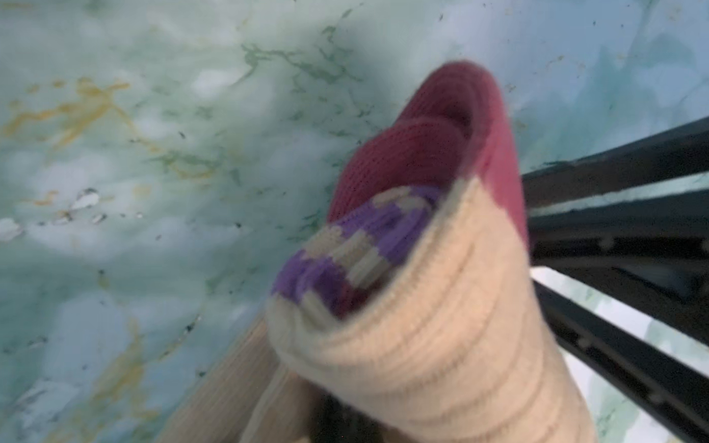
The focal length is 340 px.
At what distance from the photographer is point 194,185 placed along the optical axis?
0.082 metres

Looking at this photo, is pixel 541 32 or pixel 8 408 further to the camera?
pixel 541 32

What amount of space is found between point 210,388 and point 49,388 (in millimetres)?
33

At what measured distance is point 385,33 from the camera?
0.099m

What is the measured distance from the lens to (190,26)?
0.256ft

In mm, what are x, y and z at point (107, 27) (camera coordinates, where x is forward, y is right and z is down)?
(72, -54, -40)

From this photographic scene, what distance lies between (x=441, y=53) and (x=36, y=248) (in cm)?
11.5

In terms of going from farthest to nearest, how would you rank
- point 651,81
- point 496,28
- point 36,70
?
point 651,81, point 496,28, point 36,70

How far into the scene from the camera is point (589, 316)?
3.31 inches

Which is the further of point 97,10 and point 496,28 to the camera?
point 496,28

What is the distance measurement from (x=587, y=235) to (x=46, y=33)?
0.120 m

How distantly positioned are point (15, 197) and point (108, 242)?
0.061 feet

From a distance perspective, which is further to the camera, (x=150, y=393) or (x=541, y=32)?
(x=541, y=32)

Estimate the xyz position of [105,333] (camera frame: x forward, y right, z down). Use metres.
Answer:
(0.077, -0.057, 0.023)

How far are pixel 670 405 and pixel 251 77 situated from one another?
11.8cm

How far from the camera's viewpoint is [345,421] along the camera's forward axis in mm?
79

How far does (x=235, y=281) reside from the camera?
8.8 centimetres

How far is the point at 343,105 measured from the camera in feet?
0.313

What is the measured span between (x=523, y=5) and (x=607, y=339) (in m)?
0.103

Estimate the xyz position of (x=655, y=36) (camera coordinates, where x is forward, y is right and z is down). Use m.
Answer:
(0.151, 0.133, -0.077)

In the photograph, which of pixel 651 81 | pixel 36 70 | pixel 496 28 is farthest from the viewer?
pixel 651 81

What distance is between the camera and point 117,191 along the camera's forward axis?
76 mm

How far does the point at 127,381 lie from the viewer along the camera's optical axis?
80 millimetres
